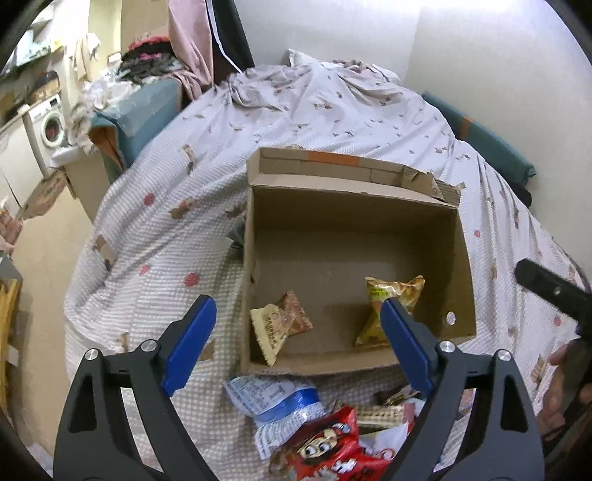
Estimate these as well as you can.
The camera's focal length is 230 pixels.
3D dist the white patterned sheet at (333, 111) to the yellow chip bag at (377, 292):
80.0cm.
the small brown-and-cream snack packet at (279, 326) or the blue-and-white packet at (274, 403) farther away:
The small brown-and-cream snack packet.
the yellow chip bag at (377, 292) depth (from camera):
25.1cm.
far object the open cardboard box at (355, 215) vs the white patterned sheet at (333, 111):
The white patterned sheet.
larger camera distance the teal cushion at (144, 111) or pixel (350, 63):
Pixel (350, 63).
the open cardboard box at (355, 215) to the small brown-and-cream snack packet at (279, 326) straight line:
16.5cm.
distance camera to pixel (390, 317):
9.5cm.
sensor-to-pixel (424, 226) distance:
31.0cm.
